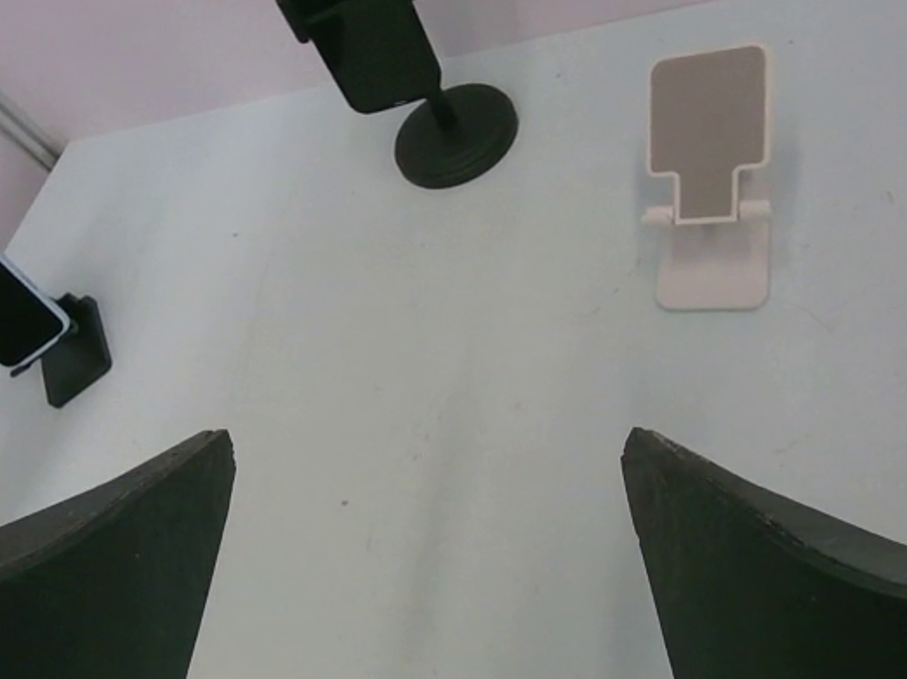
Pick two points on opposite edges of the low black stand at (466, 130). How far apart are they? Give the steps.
Physical size ≈ 10.9 cm
Endpoints: (398, 165), (513, 108)
Apparent size = √((513 − 398)² + (165 − 108)²) = 128 px
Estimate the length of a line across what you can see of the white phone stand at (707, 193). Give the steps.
Physical size ≈ 14.9 cm
Endpoints: (707, 52), (707, 309)
Apparent size = 309 − 52 = 257 px
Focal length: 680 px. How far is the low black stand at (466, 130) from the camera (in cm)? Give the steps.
Distance = focal length × physical size / apparent size = 680 × 10.9 / 128 = 57.9 cm
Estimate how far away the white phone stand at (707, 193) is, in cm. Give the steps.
Distance = focal length × physical size / apparent size = 680 × 14.9 / 257 = 39.4 cm
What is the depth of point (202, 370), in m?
0.58
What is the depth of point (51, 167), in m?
0.92
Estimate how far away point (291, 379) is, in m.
0.54
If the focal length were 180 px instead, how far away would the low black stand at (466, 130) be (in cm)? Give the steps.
Distance = focal length × physical size / apparent size = 180 × 10.9 / 128 = 15.3 cm
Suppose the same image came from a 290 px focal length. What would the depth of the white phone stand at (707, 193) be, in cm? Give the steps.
Distance = focal length × physical size / apparent size = 290 × 14.9 / 257 = 16.8 cm
